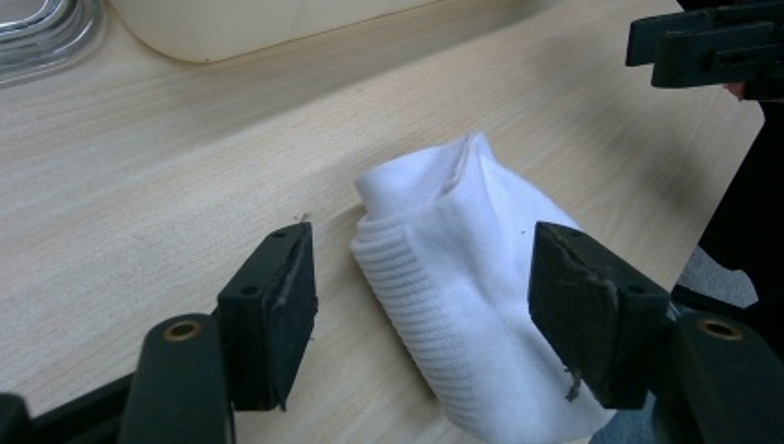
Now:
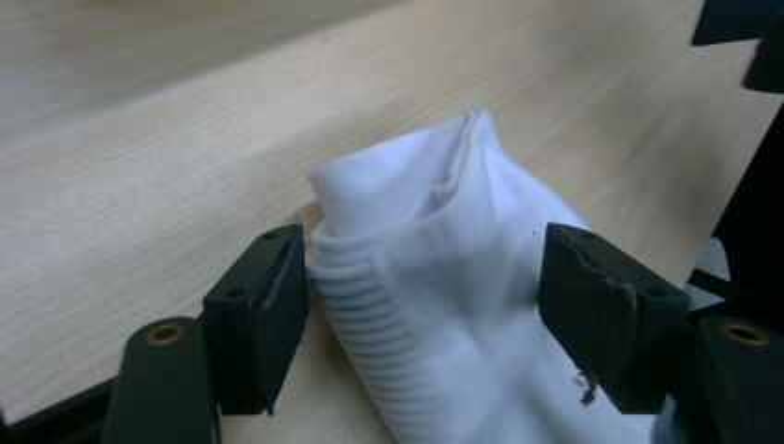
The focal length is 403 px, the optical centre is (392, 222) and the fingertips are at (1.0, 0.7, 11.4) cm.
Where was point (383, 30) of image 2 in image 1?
[402, 82]
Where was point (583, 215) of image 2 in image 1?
[576, 220]
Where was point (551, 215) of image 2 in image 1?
[542, 216]
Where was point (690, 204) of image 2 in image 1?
[676, 212]
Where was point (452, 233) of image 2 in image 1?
[458, 208]
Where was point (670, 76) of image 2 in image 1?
[648, 108]
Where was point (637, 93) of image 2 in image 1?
[618, 123]
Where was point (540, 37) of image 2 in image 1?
[528, 82]
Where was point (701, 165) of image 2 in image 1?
[684, 181]
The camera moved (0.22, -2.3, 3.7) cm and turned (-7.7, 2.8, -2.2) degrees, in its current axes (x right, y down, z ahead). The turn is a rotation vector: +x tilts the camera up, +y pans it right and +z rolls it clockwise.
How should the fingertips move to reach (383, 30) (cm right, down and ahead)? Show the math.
Same point in image 1: (402, 82)
Lens distortion: small
With the camera's turn undone = (402, 82) rotated by (7.7, -2.8, 2.2) degrees = (389, 18)
Parallax in y = 18 − 30 = -12 px
Pixels from centre = 18 − 222 = -204 px
Depth = (focal length × move down − pixels from centre × move ahead) ÷ parallax = (403 × (-2.3) − (-204) × 3.7) ÷ (-12) = (-926.9 − (-754.8)) ÷ (-12) = -172.1 ÷ (-12) = 14.3 cm
Right of the camera = (x − centre x) × depth ÷ focal length = (383 − 392) × 14.3 ÷ 403 = -0.3 cm
Down from the camera = (y − centre y) × depth ÷ focal length = (30 − 222) × 14.3 ÷ 403 = -6.8 cm
From the fingertips = (right, down, depth) − fingertips = (-0.3, -6.8, 14.3) − (1.0, 0.7, 11.4) = (-1.3, -7.5, 2.9) cm
Between the fingers? no
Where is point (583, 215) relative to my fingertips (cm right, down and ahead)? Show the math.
Same point in image 1: (576, 220)
Lens distortion: small
With the camera's turn undone = (576, 220) rotated by (7.7, -2.8, 2.2) degrees = (555, 173)
Parallax in y = 173 − 215 = -42 px
Pixels from centre = 173 − 222 = -49 px
Depth = (focal length × move down − pixels from centre × move ahead) ÷ parallax = (403 × (-2.3) − (-49) × 3.7) ÷ (-42) = (-926.9 − (-181.3)) ÷ (-42) = -745.6 ÷ (-42) = 17.8 cm
Right of the camera = (x − centre x) × depth ÷ focal length = (583 − 392) × 17.8 ÷ 403 = 8.4 cm
Down from the camera = (y − centre y) × depth ÷ focal length = (215 − 222) × 17.8 ÷ 403 = -0.3 cm
From the fingertips = (right, down, depth) − fingertips = (8.4, -0.3, 17.8) − (1.0, 0.7, 11.4) = (7.4, -1.0, 6.4) cm
Between the fingers? no
